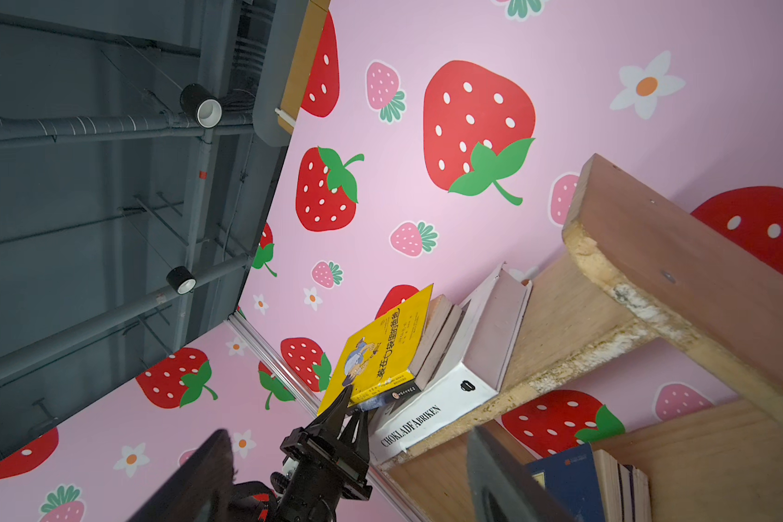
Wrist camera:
1. gripper pushed 10 cm where it points... still short of the yellow cartoon-cover book at (x=380, y=348)? True or false?
True
2. Distance of the thick white book at (x=467, y=381) from the lens in centimeters? Answer in a sentence.
The camera is separated from the thick white book at (x=467, y=381) by 26.9 cm.
3. What lateral offset separates the yellow cartoon-cover book at (x=380, y=348) from the gripper's fingertips in centimeters? Answer in a sentence.
The lateral offset of the yellow cartoon-cover book at (x=380, y=348) from the gripper fingertips is 4.5 cm right.
4. Lateral shift needed to align the end effector with the thick white book at (x=467, y=381) in centimeters? Answer in a sentence.
I need to move sideways to line up with the thick white book at (x=467, y=381), and the move is 10.4 cm right.
